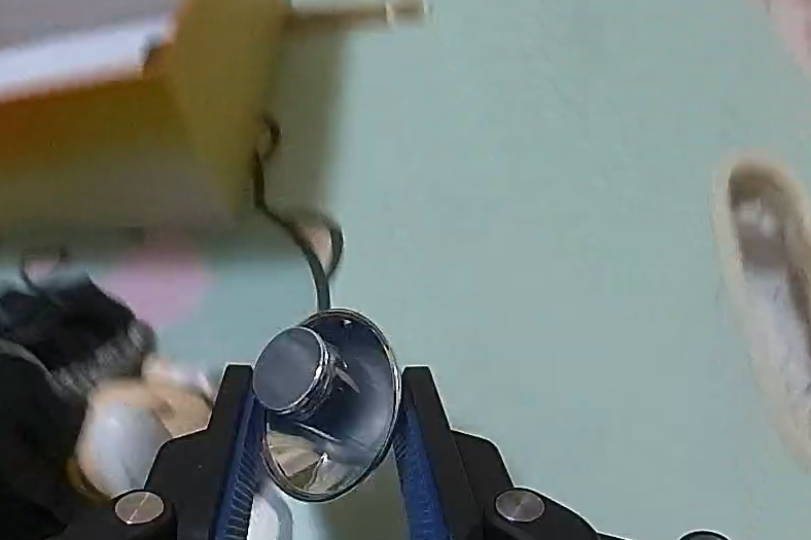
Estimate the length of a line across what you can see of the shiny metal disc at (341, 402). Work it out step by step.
Real size ≈ 2.3 cm
Edge pixels: (266, 413), (401, 394)
Size in pixels = √((401 − 266)² + (413 − 394)²) = 136 px
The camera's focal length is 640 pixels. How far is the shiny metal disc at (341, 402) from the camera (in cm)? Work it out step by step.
Depth = focal length × real size ÷ size in pixels = 640 × 2.3 ÷ 136 = 10.8 cm
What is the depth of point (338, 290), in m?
0.19
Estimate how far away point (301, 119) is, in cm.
23.1
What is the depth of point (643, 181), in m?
0.19
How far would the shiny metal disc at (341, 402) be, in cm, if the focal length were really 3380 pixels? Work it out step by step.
Depth = focal length × real size ÷ size in pixels = 3380 × 2.3 ÷ 136 = 57.2 cm
